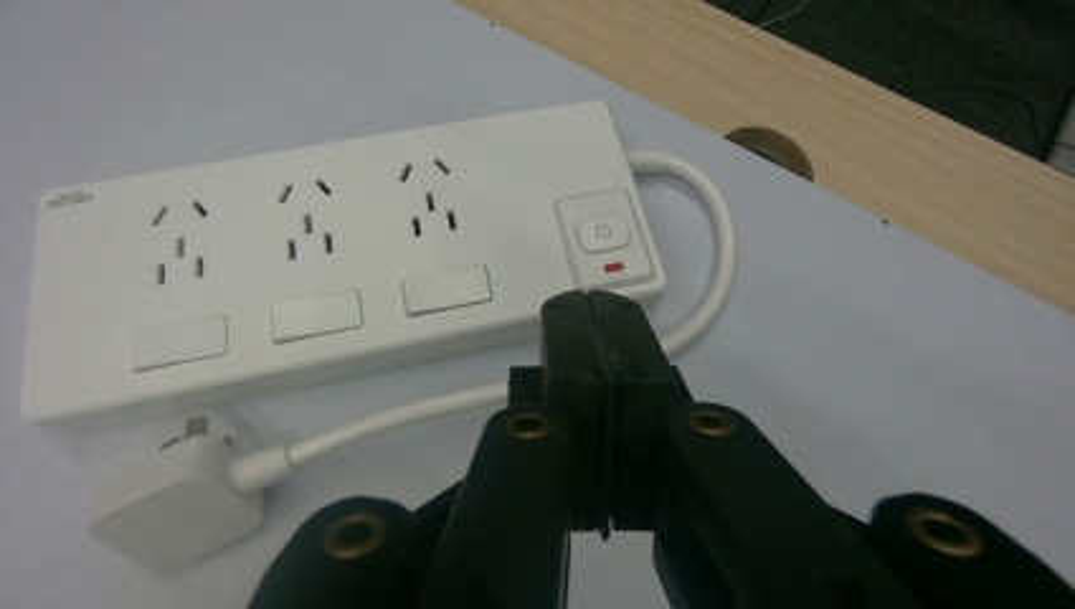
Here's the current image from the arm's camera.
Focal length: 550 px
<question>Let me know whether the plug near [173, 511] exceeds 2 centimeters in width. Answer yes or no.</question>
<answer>Yes.</answer>
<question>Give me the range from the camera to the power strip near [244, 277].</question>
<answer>7.5 inches.</answer>
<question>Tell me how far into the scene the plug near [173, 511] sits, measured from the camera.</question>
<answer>6.2 inches.</answer>
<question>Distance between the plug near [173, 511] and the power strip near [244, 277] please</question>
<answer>3.0 inches.</answer>
